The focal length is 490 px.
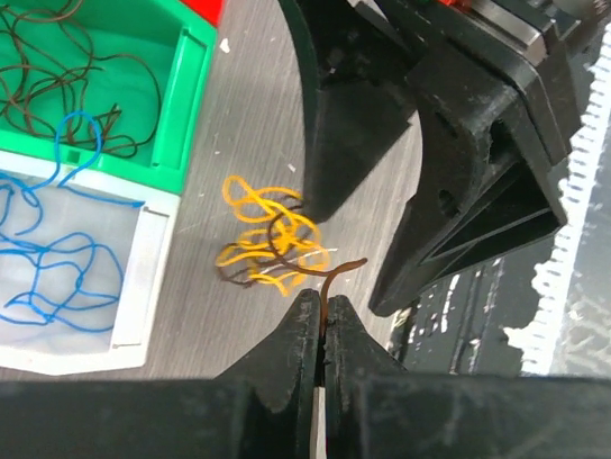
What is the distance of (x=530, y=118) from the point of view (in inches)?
4.23

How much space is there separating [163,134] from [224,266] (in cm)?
10.7

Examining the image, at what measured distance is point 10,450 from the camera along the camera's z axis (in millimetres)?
32

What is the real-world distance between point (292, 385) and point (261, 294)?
0.303m

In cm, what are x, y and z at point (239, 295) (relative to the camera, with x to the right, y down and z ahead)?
(-5.0, 5.1, 37.4)

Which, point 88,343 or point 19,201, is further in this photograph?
point 19,201

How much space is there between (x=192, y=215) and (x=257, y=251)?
2.21 inches

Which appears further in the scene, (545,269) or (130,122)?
(545,269)

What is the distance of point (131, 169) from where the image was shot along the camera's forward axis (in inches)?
12.05

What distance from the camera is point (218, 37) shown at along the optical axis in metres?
0.380

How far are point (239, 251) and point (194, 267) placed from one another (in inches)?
1.40

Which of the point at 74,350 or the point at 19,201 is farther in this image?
the point at 19,201

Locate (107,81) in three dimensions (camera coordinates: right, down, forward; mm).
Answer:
(-145, -108, 364)

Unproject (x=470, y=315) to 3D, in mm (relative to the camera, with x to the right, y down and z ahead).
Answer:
(136, 71, 394)

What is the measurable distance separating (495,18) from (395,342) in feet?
1.037

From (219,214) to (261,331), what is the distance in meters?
0.095

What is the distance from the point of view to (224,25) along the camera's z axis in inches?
14.98

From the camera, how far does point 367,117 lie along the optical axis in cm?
19.3

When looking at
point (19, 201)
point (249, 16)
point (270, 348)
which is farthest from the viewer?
point (249, 16)

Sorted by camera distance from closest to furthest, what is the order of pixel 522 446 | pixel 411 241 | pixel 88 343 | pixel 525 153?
pixel 522 446 → pixel 525 153 → pixel 411 241 → pixel 88 343

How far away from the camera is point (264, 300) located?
0.376 meters

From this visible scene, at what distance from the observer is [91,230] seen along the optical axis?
1.178ft

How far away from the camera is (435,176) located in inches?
5.22
